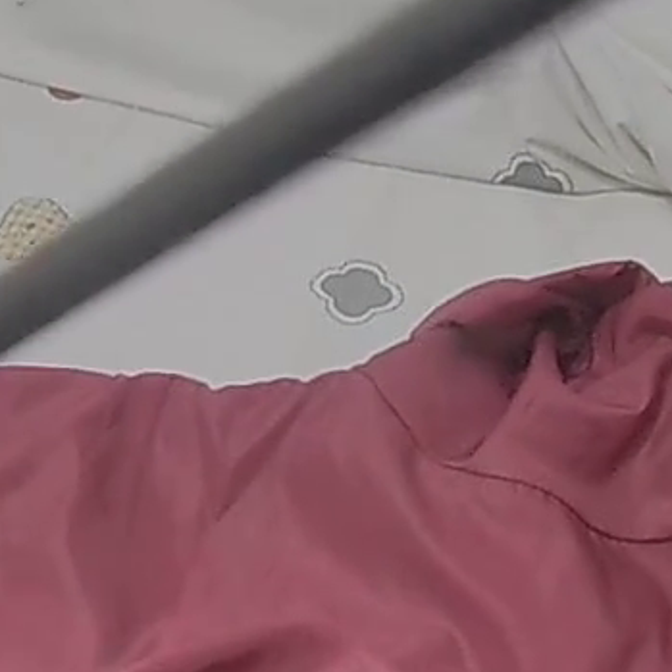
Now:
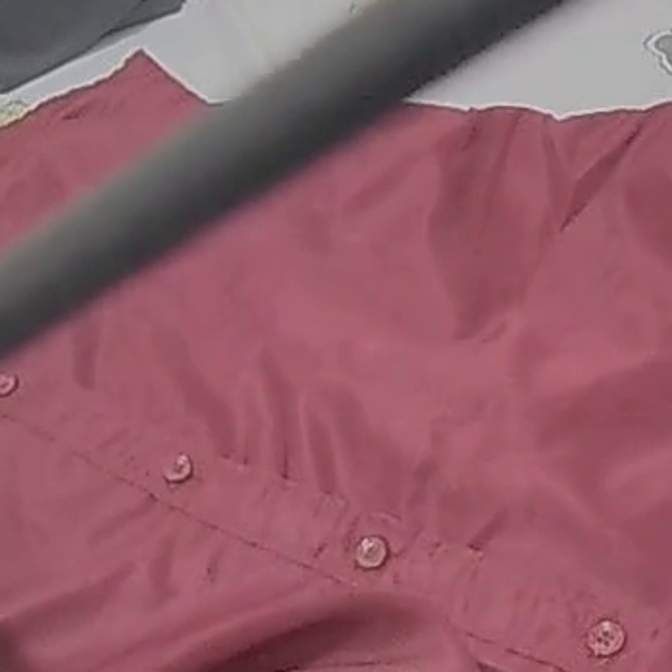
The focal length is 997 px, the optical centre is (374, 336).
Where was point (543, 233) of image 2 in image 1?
[196, 530]
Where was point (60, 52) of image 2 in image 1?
out of view
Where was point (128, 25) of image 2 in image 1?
out of view
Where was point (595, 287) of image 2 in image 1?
[256, 592]
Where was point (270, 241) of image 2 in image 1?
out of view
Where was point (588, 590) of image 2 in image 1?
out of view
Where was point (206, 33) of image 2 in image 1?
out of view
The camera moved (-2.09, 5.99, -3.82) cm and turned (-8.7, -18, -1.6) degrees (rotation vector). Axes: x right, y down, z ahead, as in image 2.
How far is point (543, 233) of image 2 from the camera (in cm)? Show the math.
Match in image 1: (196, 530)
Lens distortion: small
With the camera's turn undone = (196, 530) rotated by (8.7, 18, 1.6) degrees = (510, 374)
Disparity in y = 374 - 233 = 141 px
Pixels from centre = 374 - 336 = 38 px
Depth = (focal length × move down - pixels from centre × move ahead) / disparity = (997 × 5.99 - 38 × (-3.82)) / 141 = (5972.03 - (-145.16)) / 141 = 6117.19 / 141 = 43.4 cm
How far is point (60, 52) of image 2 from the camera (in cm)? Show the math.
Match in image 1: out of view, so can't triangulate
Depth ≈ 63.9 cm
